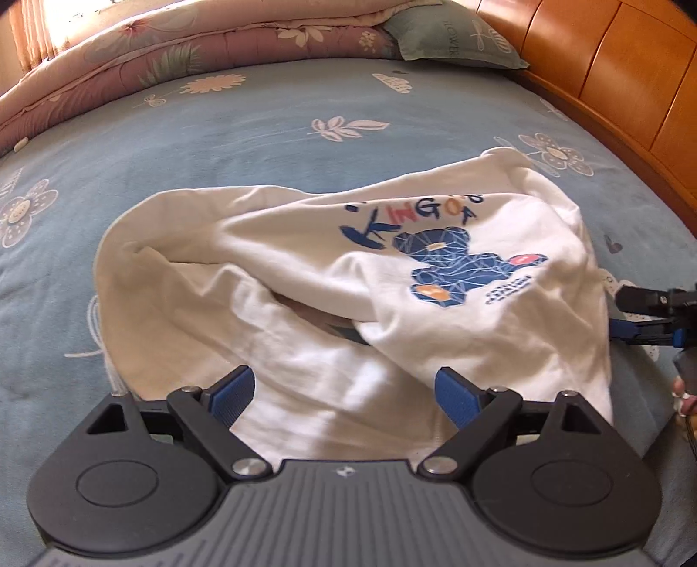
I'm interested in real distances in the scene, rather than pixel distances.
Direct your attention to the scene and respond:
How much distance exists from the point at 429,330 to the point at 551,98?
0.95m

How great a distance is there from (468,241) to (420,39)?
71.5 cm

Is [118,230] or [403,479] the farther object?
[118,230]

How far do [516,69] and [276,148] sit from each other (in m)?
0.88

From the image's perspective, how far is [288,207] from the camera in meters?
0.25

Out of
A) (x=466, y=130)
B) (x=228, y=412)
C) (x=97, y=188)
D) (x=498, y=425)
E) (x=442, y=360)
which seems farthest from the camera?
(x=466, y=130)

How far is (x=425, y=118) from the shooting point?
47.2 centimetres

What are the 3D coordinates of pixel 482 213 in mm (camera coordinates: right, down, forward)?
(132, -77, 286)

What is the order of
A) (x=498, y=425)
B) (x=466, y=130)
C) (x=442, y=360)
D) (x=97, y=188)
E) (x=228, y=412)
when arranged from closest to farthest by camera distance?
(x=498, y=425) → (x=228, y=412) → (x=442, y=360) → (x=97, y=188) → (x=466, y=130)

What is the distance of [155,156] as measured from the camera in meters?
0.36

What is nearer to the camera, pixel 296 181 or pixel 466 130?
pixel 296 181

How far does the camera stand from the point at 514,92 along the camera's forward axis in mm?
685

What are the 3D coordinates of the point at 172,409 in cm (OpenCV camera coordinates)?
(-5.0, 3.3, 8.0)

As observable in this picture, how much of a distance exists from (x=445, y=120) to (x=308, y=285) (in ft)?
1.42

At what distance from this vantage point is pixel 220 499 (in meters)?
0.05

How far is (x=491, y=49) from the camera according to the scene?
671 millimetres

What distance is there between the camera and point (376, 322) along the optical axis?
0.21 metres

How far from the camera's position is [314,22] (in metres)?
0.64

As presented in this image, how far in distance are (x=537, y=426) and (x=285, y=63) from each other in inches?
34.46

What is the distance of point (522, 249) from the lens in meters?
0.23

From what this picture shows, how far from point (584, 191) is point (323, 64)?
0.65m

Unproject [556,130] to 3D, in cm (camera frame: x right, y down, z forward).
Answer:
(48.4, -37.4, 55.5)

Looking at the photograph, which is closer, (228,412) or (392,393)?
(228,412)
